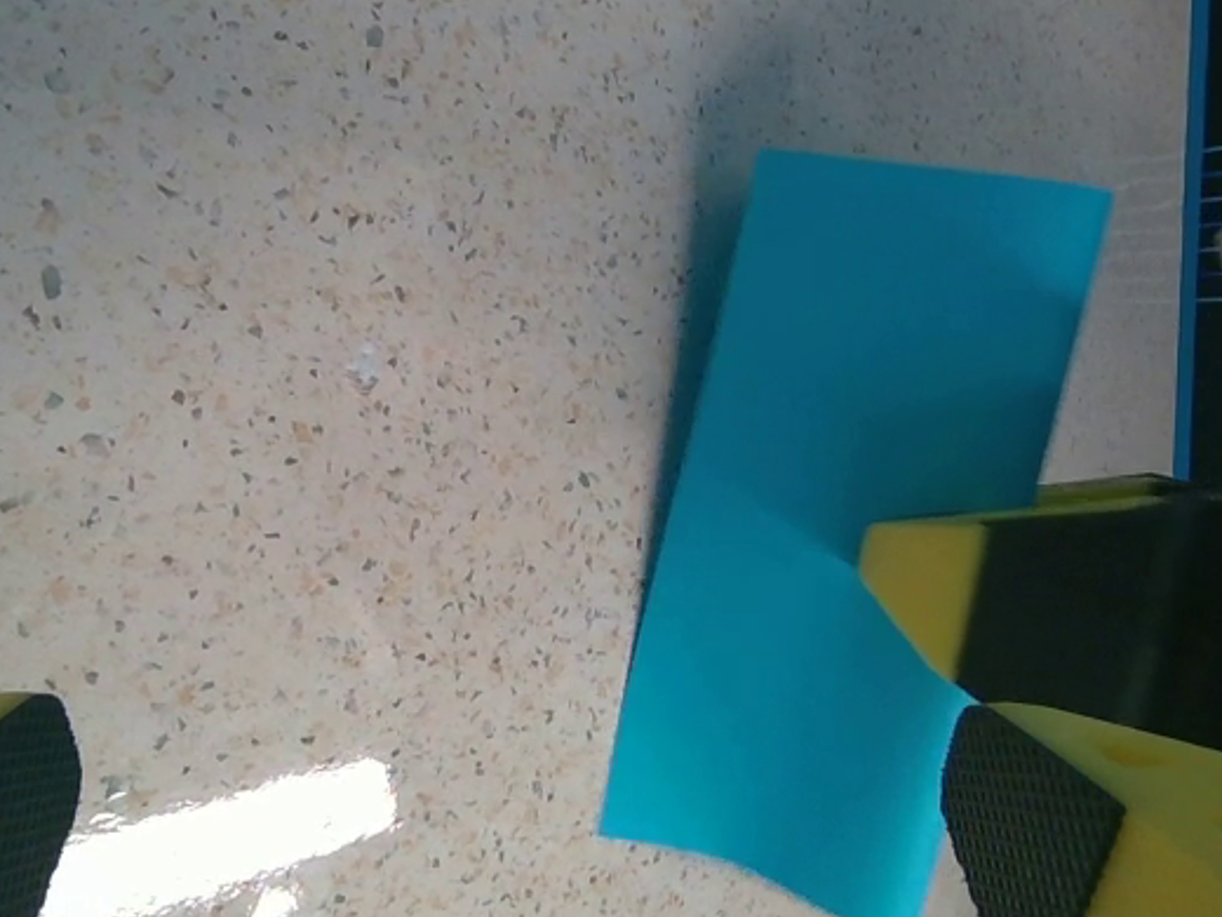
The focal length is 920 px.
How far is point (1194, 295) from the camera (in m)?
0.64
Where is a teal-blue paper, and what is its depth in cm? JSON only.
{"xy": [889, 349], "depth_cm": 23.6}
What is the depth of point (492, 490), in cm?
21.9
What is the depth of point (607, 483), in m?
0.25
